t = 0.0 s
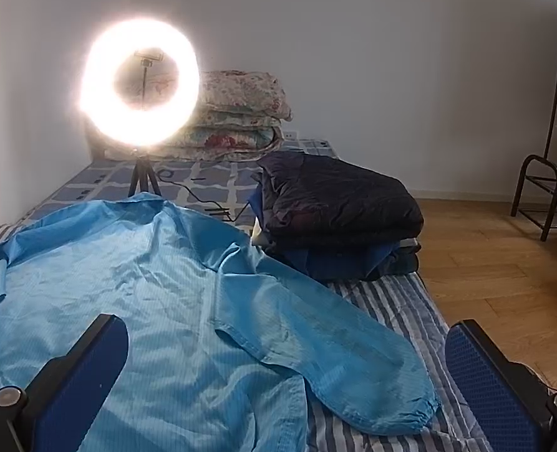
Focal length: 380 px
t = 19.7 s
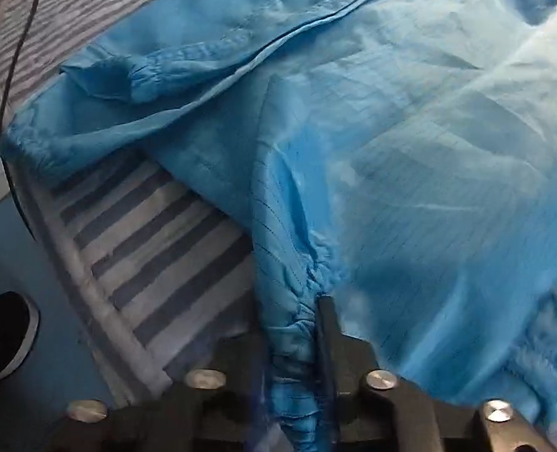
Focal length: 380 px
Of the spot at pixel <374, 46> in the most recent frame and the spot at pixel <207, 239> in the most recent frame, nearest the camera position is the spot at pixel <207, 239> in the most recent frame.
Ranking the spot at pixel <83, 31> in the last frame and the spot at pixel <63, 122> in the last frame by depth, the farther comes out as the spot at pixel <83, 31> in the last frame.
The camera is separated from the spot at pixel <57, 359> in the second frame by 0.53 meters.
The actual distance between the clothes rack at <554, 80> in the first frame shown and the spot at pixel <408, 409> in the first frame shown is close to 2.43 meters.
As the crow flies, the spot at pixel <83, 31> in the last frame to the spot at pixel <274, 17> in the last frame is 0.19 meters.
